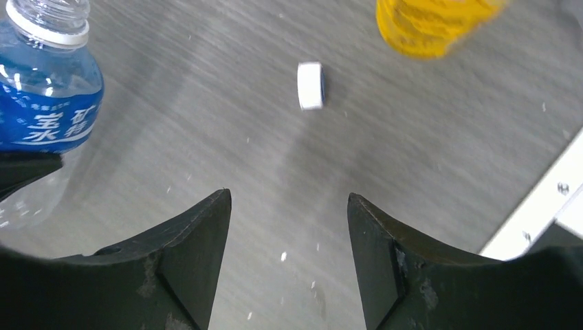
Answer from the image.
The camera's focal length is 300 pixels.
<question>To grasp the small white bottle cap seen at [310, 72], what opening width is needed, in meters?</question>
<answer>0.018 meters</answer>
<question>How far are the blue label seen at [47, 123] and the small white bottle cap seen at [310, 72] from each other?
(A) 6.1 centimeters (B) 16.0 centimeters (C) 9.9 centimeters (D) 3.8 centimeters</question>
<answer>(B)</answer>
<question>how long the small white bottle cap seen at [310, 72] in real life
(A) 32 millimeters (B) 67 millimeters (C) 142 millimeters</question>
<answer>(A)</answer>
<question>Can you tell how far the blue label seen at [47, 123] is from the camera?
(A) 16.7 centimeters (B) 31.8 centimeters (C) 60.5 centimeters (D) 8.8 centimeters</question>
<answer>(A)</answer>
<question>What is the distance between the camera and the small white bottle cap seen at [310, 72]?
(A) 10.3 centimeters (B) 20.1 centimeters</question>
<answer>(B)</answer>
